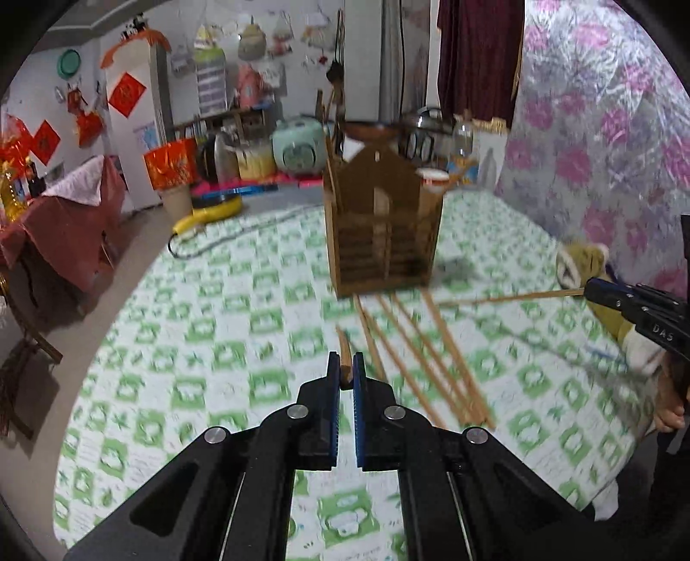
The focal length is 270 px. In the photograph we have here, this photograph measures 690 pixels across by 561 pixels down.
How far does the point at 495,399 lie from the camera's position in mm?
229

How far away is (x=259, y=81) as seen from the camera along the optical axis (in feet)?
4.853

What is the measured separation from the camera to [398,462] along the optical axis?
0.067 m

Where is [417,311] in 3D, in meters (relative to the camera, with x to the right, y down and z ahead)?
(0.093, 0.023, 0.339)

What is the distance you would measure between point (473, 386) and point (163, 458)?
31.9 cm

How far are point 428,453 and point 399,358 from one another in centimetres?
22.4

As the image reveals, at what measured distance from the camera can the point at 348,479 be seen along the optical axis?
0.177 meters

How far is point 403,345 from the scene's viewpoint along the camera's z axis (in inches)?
11.63

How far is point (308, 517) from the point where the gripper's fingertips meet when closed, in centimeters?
14.0

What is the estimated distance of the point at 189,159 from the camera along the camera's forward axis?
1484mm

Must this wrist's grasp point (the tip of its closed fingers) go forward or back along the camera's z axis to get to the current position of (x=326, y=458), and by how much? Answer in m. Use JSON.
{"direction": "back", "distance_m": 0.065}

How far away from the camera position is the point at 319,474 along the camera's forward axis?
7.07 inches

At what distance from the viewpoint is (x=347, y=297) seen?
36.4 cm

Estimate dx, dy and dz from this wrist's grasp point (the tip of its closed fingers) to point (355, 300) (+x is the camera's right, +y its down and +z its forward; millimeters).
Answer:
(13, -25, 227)

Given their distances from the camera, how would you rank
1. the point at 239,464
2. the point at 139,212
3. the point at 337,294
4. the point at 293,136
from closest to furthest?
1. the point at 239,464
2. the point at 337,294
3. the point at 293,136
4. the point at 139,212

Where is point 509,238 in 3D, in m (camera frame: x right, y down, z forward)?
(0.368, -0.126, 0.512)

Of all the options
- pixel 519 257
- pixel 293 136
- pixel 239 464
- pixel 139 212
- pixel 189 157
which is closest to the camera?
pixel 239 464

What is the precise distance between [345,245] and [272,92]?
7.388ft

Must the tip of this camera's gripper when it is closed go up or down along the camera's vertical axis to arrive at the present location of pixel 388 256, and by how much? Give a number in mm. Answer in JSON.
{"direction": "up", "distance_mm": 83}

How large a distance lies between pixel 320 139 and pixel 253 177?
304mm

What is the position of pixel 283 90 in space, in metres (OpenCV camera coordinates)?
(-0.557, -1.793, 1.792)

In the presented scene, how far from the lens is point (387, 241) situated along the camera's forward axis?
0.327 metres

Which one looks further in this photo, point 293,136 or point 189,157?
point 189,157

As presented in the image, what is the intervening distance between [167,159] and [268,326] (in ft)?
6.284

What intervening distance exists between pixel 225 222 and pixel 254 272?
0.961 feet

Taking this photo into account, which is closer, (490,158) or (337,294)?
(337,294)

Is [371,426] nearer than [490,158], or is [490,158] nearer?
[371,426]
